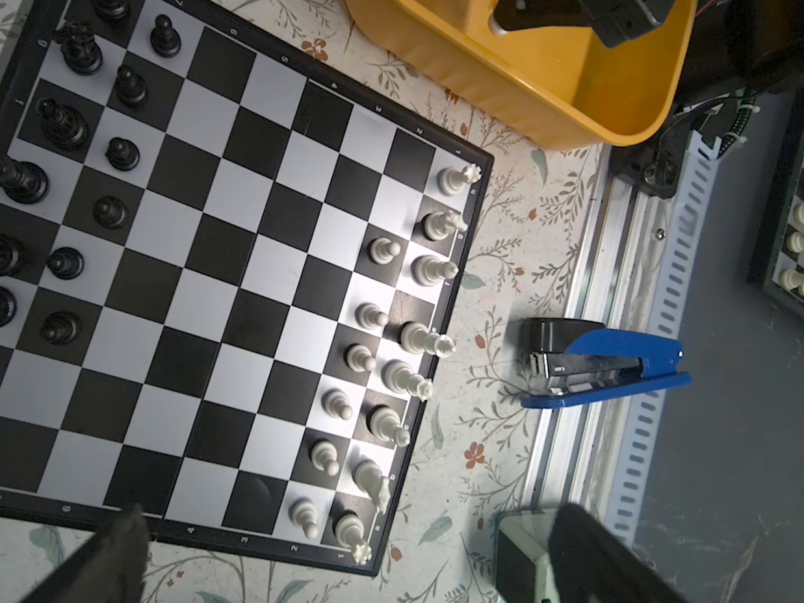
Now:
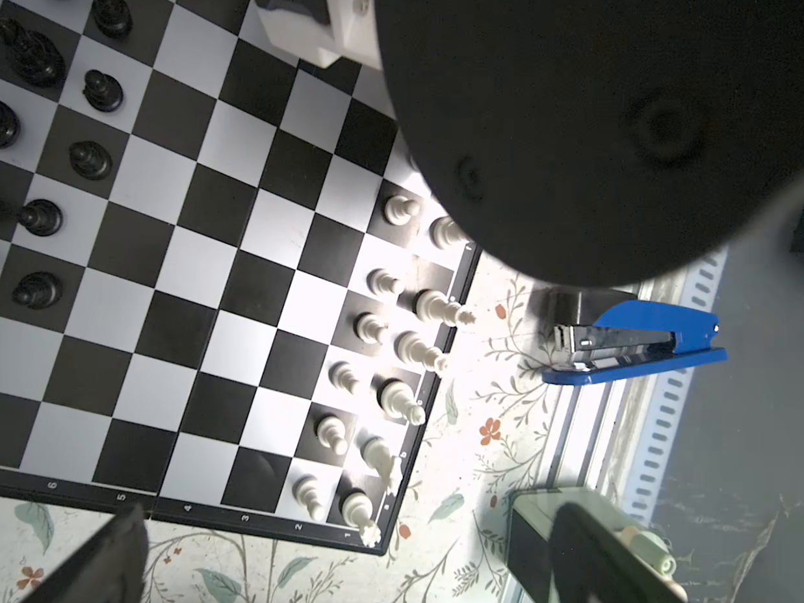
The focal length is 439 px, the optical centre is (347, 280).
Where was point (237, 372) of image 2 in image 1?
[237, 400]
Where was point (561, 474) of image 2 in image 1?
[544, 495]
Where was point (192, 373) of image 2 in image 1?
[196, 402]
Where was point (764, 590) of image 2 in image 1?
out of view
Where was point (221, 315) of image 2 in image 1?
[224, 348]
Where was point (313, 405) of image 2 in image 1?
[307, 430]
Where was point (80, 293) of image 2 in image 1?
[98, 329]
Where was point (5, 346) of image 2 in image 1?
[29, 378]
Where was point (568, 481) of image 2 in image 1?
[551, 503]
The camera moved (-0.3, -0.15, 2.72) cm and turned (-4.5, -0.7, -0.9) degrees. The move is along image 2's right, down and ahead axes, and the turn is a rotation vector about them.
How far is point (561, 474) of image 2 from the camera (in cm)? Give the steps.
Match in image 1: (544, 495)
Lens distortion: small, but non-square pixels can throw off triangulation
Estimated depth: about 33.4 cm
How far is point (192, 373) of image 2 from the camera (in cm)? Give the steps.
Match in image 1: (196, 402)
Lens distortion: small
Corrected for the turn = (196, 402) rotated by (4.5, 0.7, 0.9) degrees = (203, 363)
Parallax in x = 203 - 192 = 11 px
Pixels from centre = 203 - 347 = -144 px
Depth = (focal length * move right - pixels from centre * move ahead) / parallax = (439 * (-0.3) - (-144) * 2.72) / 11 = (-131.7 - (-391.68)) / 11 = 259.98 / 11 = 23.6 cm
